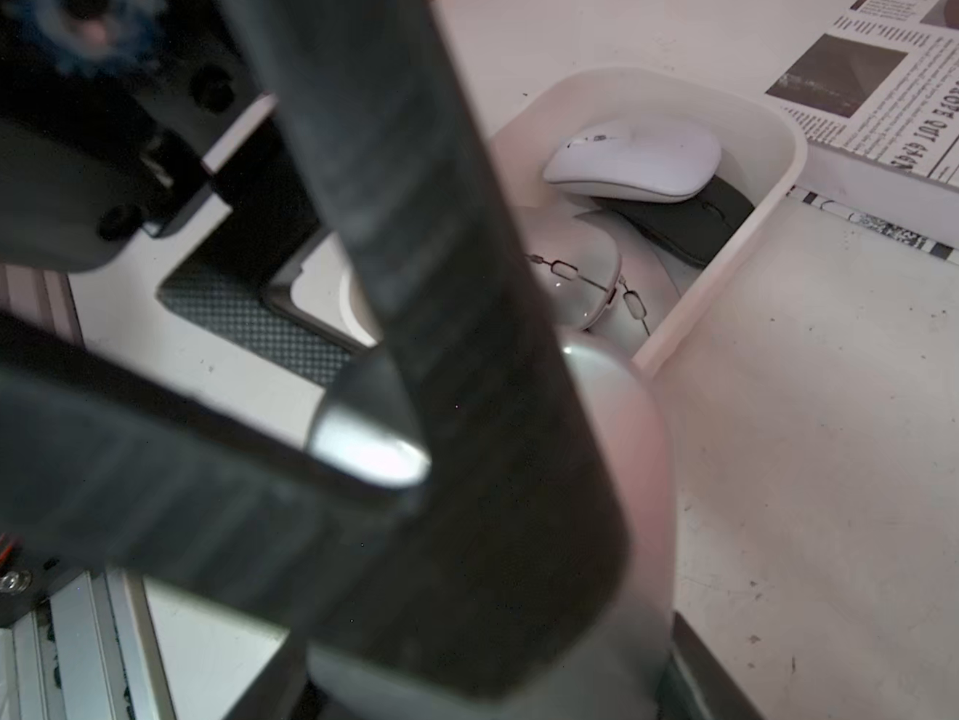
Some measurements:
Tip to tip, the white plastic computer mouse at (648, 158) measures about 10 centimeters.
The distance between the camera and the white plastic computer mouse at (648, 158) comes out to 30 centimeters.
